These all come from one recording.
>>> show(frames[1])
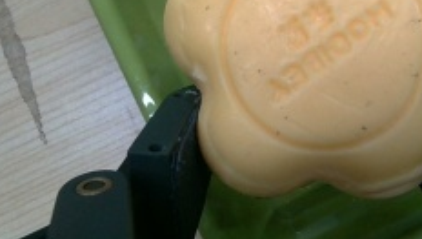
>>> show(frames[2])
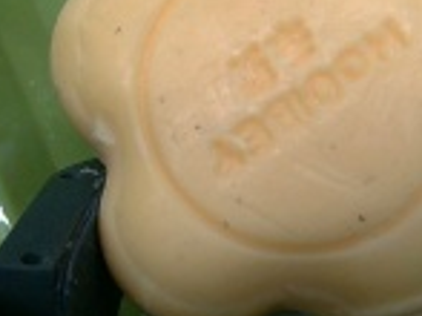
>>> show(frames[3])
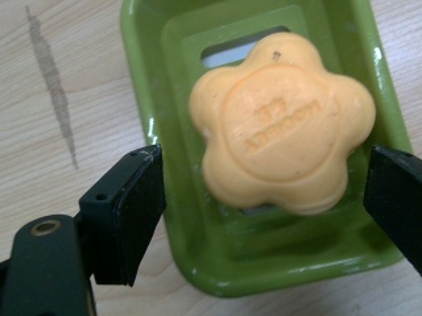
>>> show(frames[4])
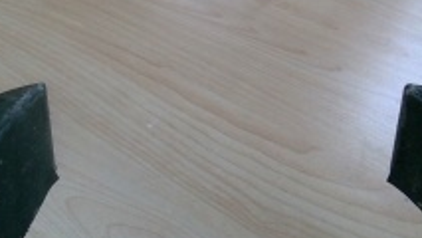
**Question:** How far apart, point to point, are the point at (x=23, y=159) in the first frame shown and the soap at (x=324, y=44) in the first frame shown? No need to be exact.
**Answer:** 0.14 m

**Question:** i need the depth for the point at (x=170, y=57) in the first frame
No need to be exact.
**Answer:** 0.12 m

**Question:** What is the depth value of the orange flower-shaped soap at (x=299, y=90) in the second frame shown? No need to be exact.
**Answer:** 0.06 m

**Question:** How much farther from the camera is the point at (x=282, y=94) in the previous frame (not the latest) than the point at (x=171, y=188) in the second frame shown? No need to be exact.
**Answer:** 0.02 m

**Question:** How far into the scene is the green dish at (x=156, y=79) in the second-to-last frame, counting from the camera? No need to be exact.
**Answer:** 0.12 m

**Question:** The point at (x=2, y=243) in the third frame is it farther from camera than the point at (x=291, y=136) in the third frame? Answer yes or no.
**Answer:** Yes

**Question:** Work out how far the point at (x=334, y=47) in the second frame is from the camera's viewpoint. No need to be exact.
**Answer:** 0.06 m

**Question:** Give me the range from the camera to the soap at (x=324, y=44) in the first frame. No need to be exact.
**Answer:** 0.06 m

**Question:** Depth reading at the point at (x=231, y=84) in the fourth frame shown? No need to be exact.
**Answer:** 0.33 m

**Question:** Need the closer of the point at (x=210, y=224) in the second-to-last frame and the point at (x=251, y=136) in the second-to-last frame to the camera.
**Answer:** The point at (x=251, y=136) in the second-to-last frame

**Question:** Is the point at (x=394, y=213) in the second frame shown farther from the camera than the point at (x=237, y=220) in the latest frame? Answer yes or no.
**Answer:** No

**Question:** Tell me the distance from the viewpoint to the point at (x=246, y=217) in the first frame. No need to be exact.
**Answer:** 0.12 m

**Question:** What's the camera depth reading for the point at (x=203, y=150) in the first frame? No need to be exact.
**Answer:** 0.07 m

